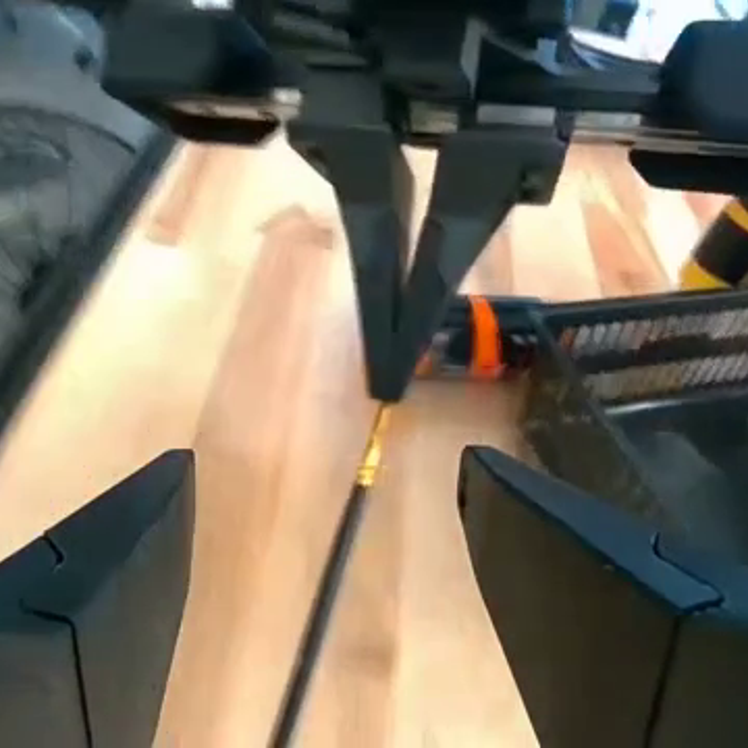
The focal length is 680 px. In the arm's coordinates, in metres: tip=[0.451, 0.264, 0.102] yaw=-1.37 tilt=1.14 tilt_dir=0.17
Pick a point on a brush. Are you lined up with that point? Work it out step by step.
Brush: pixel (335, 549)
Going straight down, the gripper lands at: (289, 712)
Offset right in the image ≈ 0.015 m
Offset up in the image ≈ 0.051 m
Image right, in the arm's axes = (cos(yaw), sin(yaw)) = (cos(-1.37), sin(-1.37)) = (0.199, -0.980)
Image up, in the arm's axes = (-sin(yaw), cos(yaw)) = (0.980, 0.199)
Move = offset right × image right + offset up × image up = 0.015 × (0.199, -0.980) + 0.051 × (0.980, 0.199) = (0.053, -0.005) m
Goal = tip + move = (0.451, 0.264) + (0.053, -0.005) = (0.504, 0.259) m
Length of the move = √(0.053² + (-0.005)²) = 0.053 m
Lined up (within 0.02 m)? 0.053 ≥ 0.02, so no
